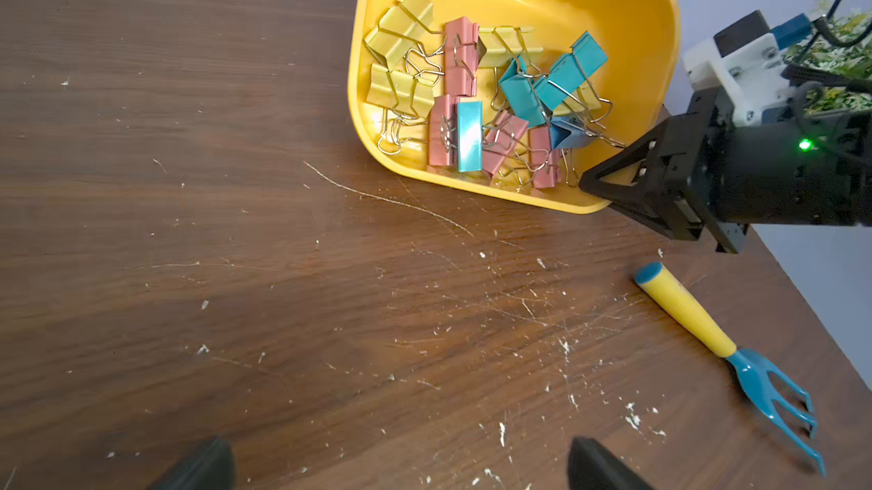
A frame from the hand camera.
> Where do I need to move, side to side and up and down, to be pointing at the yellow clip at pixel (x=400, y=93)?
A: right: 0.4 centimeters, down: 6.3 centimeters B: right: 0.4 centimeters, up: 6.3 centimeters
B
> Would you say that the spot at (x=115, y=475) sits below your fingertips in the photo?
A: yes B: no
A
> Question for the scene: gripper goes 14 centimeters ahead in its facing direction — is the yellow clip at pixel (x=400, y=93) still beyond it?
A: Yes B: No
A
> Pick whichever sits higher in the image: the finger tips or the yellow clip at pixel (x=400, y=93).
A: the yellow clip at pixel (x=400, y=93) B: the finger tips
A
